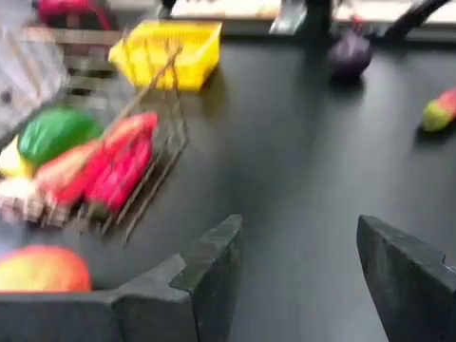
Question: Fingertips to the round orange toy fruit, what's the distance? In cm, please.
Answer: about 23.1cm

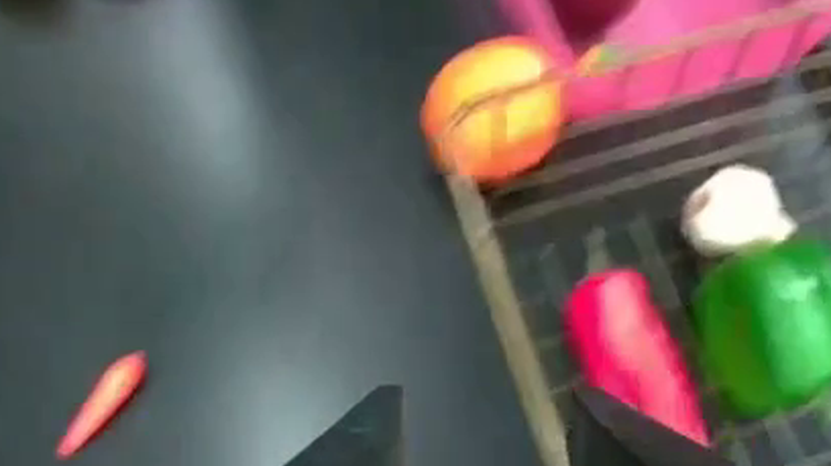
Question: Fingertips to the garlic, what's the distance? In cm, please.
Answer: about 28.5cm

